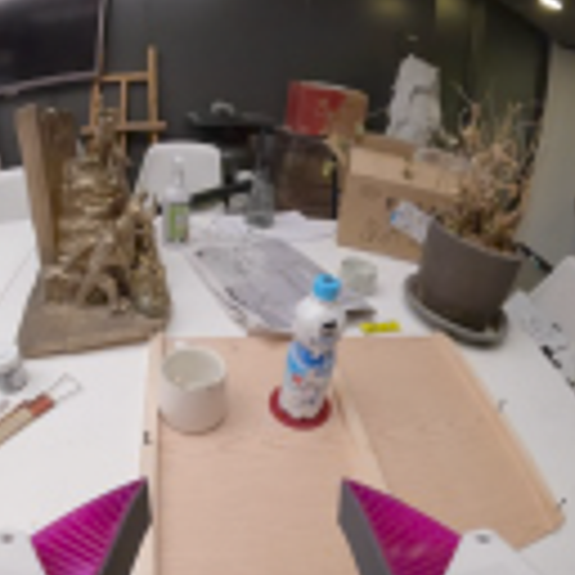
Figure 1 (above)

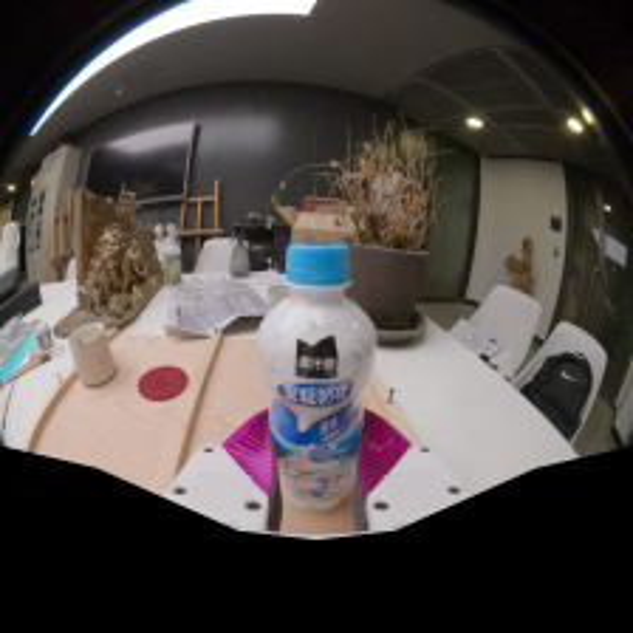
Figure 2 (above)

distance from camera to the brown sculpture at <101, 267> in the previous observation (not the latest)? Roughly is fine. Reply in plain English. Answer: Maybe 60 cm.
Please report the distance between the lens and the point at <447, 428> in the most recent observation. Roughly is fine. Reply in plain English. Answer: The camera is 29 cm from the point at <447, 428> in the most recent observation.
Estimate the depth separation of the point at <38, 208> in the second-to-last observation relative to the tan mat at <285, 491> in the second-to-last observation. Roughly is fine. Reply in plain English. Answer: I'd say 14 cm.
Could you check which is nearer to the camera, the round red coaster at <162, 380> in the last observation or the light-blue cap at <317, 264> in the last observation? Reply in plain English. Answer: Pretty sure it's the light-blue cap.
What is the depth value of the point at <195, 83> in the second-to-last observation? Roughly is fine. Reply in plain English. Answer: It's roughly 220 cm from the lens.
